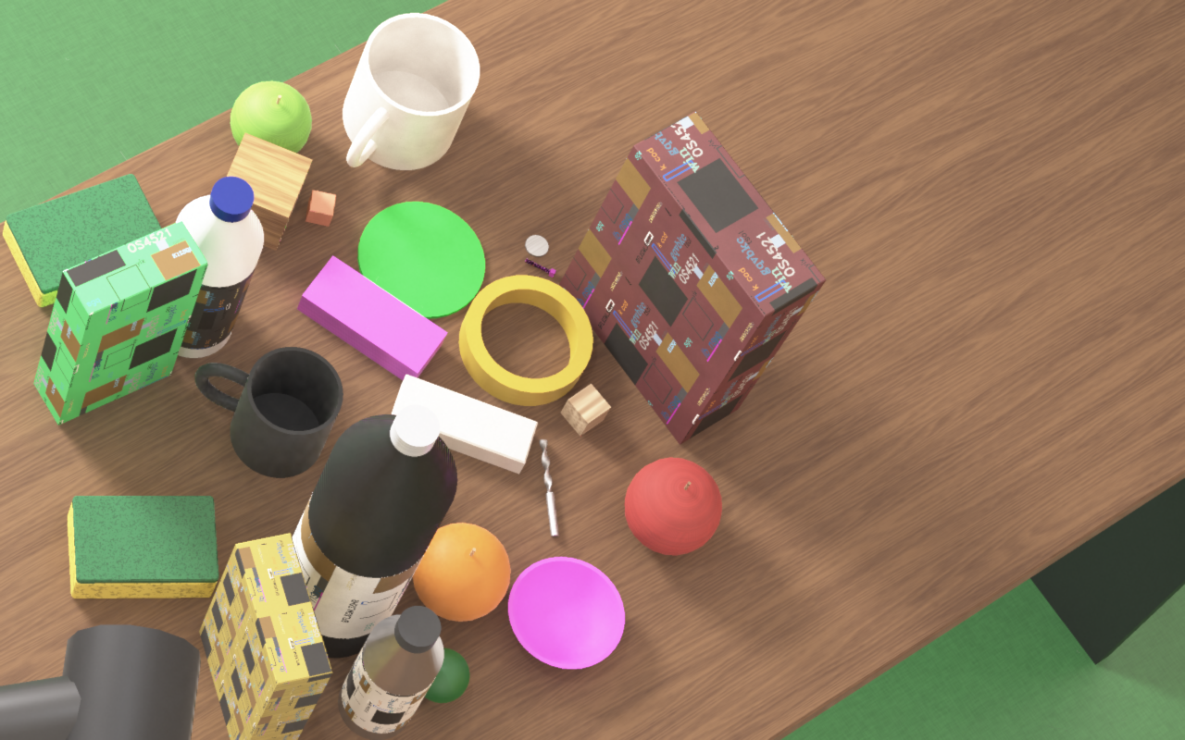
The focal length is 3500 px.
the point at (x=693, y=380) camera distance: 2.61 m
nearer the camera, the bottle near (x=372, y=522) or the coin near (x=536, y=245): The bottle
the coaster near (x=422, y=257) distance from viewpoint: 2.69 m
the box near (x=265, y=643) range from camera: 2.35 m
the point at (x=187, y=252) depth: 2.44 m
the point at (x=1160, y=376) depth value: 2.82 m
